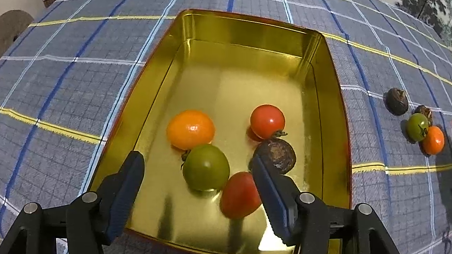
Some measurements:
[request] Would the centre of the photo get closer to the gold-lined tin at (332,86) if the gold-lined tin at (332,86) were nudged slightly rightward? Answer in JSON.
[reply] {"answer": "no"}
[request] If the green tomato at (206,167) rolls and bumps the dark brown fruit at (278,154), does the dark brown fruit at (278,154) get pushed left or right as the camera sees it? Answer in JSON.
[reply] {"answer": "right"}
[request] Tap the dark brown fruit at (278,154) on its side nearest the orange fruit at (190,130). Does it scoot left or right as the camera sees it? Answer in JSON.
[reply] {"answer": "right"}
